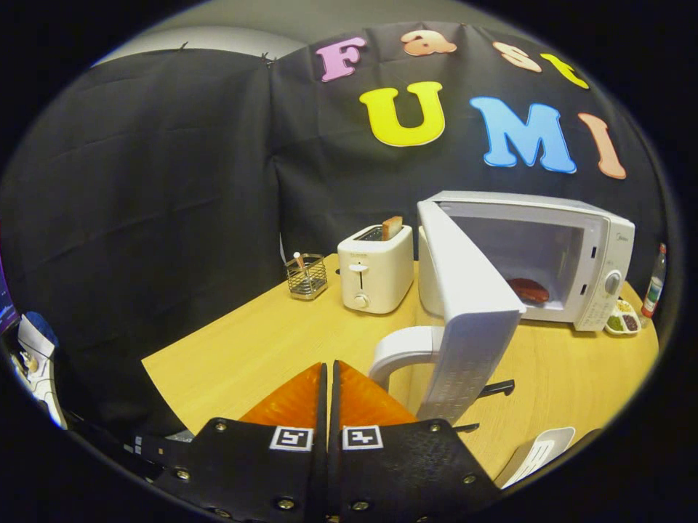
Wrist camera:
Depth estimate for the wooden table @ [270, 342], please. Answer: 41.4 cm
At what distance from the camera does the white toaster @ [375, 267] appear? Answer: 42.3 cm
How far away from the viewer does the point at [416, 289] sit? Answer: 52.4 cm
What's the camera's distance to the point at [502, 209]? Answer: 27.6 cm
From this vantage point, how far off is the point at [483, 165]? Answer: 60.0 cm
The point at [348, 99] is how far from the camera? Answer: 69.8 cm
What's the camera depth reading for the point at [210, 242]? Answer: 73.7 cm
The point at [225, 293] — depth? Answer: 80.4 cm
